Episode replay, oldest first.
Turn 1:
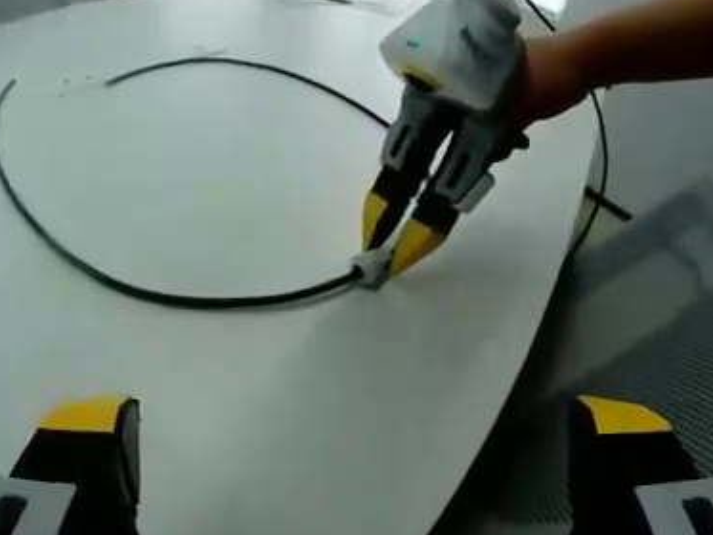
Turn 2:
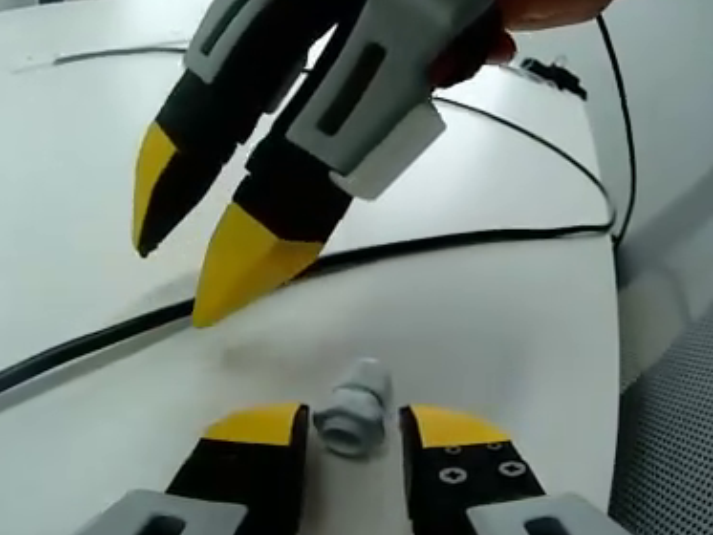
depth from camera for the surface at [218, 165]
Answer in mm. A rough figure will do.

131 mm.

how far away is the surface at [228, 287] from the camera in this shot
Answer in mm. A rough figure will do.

123 mm.

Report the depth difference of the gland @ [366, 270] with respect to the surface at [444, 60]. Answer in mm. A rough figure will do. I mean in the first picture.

96 mm.

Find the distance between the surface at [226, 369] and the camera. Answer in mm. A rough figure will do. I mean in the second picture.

139 mm.

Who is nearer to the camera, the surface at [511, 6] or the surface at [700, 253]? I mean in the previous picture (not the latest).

The surface at [511, 6].

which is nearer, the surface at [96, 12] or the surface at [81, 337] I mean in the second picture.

The surface at [81, 337].

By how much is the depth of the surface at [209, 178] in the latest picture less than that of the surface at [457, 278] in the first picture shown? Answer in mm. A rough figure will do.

187 mm.

